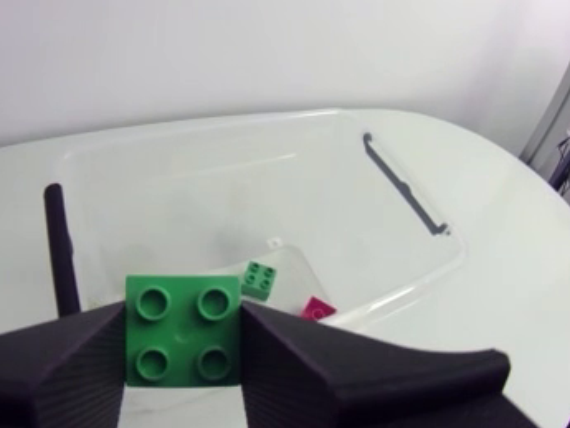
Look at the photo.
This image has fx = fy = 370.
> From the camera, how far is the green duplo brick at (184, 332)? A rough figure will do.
10 centimetres
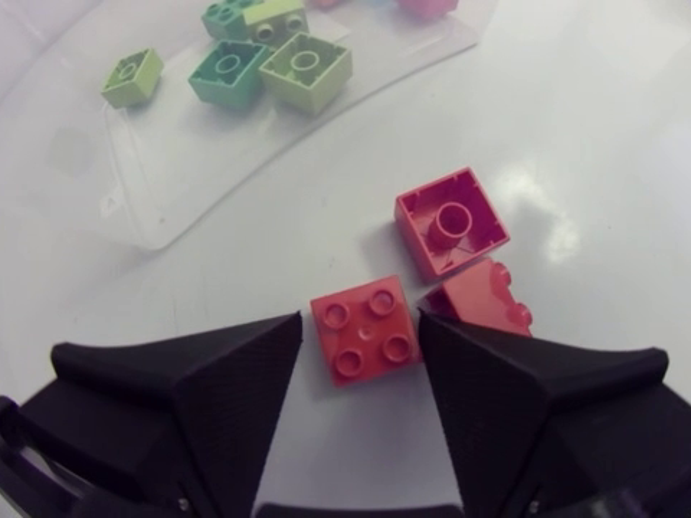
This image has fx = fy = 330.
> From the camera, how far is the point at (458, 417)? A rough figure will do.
8 centimetres
